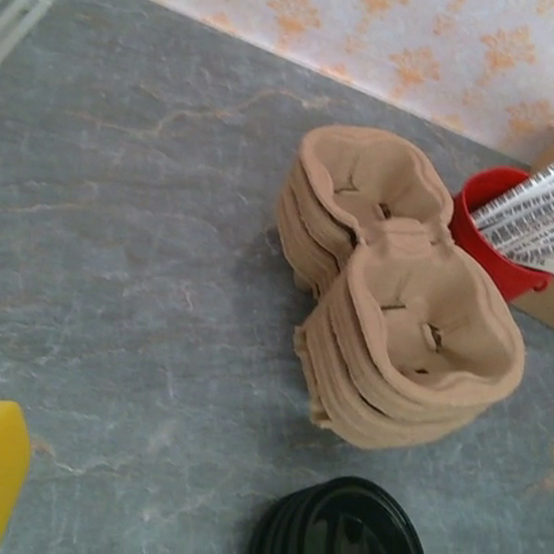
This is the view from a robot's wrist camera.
### State the lateral offset of the brown pulp cup carriers @ (398, 308) with respect to the gripper tips. Tell me briefly.
From here, 7.1 cm to the right.

### How far does the TCP still need to travel forward to reach the level of the brown pulp cup carriers @ (398, 308)? Tell me briefly.
22.8 cm.

